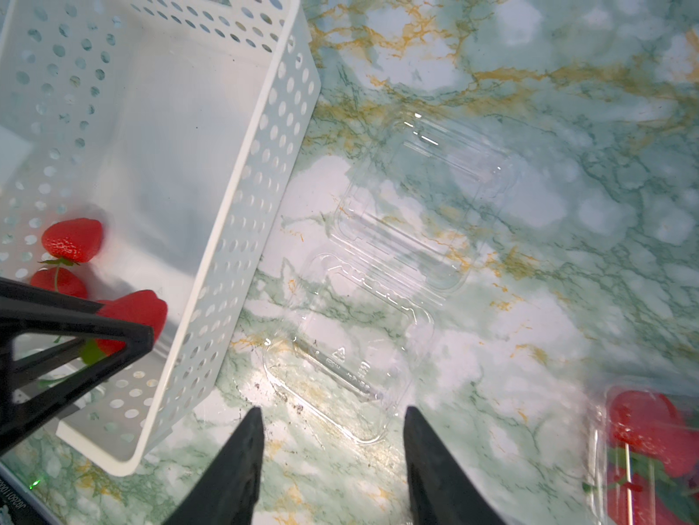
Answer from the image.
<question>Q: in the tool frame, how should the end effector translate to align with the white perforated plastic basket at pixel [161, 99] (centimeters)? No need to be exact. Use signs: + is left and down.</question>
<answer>+16, -9</answer>
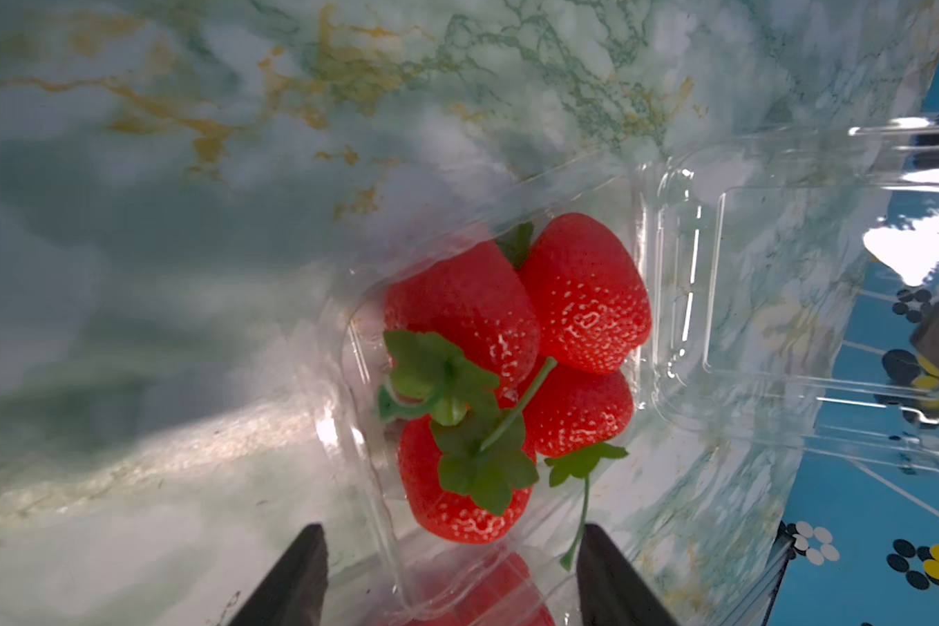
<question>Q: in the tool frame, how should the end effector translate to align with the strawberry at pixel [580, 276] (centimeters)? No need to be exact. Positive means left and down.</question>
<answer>-4, -3</answer>
